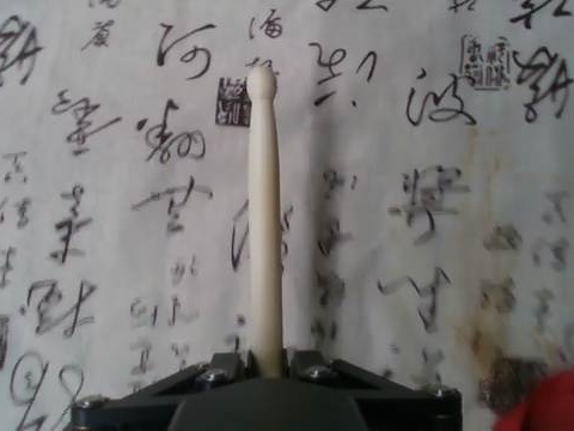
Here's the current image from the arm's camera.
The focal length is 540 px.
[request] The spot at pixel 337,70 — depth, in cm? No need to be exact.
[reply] That's 31 cm.
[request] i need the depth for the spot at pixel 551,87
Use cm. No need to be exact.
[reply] Depth: 31 cm.
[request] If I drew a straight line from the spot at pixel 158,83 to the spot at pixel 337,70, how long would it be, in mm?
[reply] That's roughly 103 mm.
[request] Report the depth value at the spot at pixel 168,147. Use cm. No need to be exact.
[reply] Estimated at 31 cm.
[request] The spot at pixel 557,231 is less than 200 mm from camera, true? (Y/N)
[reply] N.
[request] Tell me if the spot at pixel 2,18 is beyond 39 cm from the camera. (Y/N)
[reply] N.
